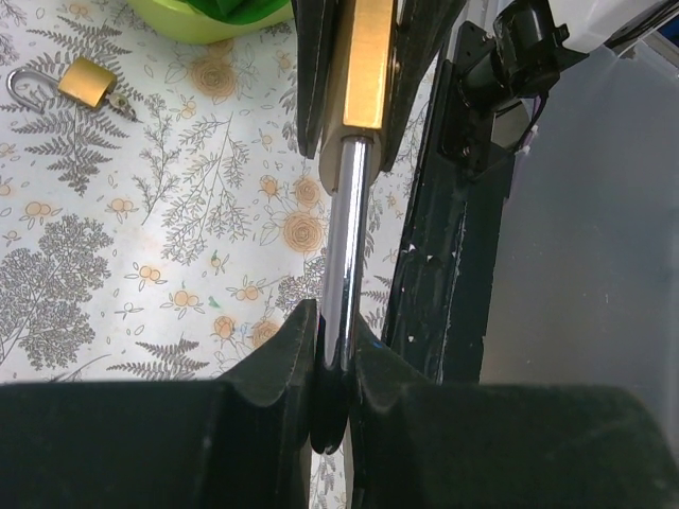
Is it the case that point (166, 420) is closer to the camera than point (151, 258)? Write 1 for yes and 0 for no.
1
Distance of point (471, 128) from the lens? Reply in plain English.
That's 20.2 inches.
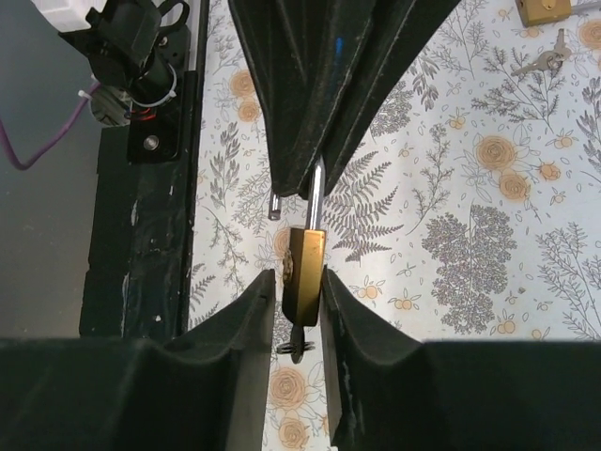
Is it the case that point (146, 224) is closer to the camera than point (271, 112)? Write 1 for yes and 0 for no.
0
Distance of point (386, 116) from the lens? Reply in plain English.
That's 16.5 inches.
